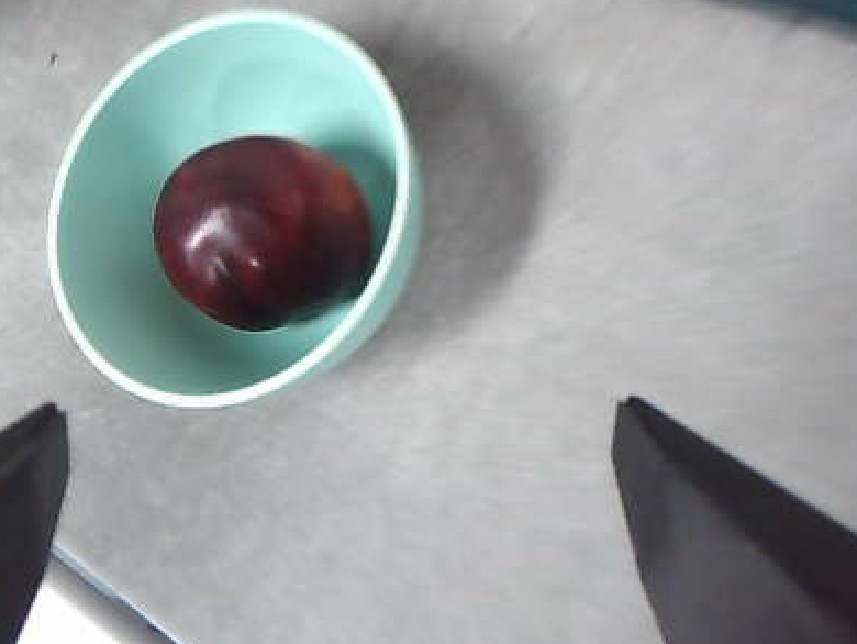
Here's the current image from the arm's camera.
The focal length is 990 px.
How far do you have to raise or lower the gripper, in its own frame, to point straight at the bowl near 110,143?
The TCP, moving up or down in the end effector's frame to center on the bowl near 110,143, needs to go 2.8 centimeters down.

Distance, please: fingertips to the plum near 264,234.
About 15.8 centimeters straight-line.

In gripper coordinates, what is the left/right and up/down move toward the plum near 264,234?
Move the gripper 2.2 centimeters left and 3.9 centimeters down.

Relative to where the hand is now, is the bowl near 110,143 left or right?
Should be left.

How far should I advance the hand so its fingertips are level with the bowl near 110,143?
Looks like 19.9 centimeters.

